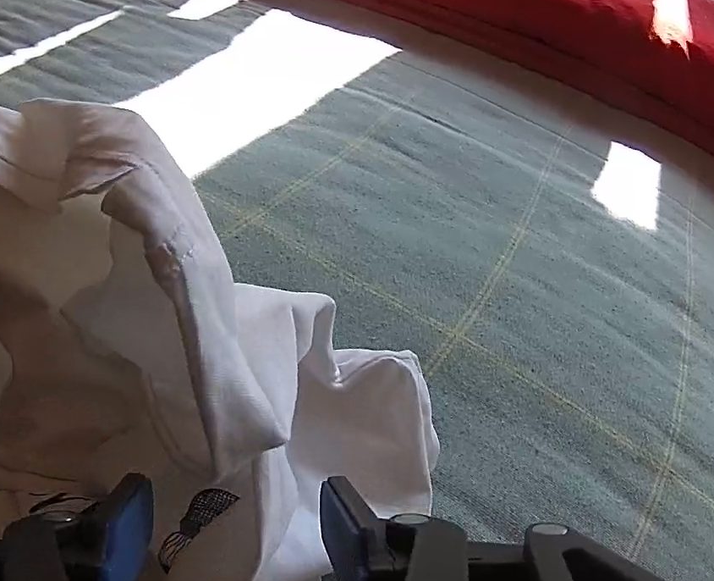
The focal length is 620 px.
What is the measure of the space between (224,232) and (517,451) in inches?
9.21

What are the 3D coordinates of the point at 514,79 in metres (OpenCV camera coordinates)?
(0.201, -0.259, 0.735)

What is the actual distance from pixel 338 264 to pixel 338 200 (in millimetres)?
74

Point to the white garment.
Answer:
(126,306)

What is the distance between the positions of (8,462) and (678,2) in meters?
1.054

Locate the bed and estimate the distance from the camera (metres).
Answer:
(557, 272), 0.465 metres

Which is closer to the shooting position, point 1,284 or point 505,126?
point 1,284

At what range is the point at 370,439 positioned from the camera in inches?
9.17

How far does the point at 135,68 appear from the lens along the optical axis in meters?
0.586

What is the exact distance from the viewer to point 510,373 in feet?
1.242

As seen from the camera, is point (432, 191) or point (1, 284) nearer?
point (1, 284)

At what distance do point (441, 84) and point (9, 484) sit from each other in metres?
0.611

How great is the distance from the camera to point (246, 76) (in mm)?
608

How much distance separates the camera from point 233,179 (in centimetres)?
46.3

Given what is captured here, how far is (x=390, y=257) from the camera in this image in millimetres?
433

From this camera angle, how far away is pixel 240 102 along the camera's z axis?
0.562 metres

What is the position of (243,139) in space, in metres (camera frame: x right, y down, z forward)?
(-0.092, -0.127, 0.514)

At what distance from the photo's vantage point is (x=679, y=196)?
24.54 inches

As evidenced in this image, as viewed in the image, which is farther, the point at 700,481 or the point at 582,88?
the point at 582,88
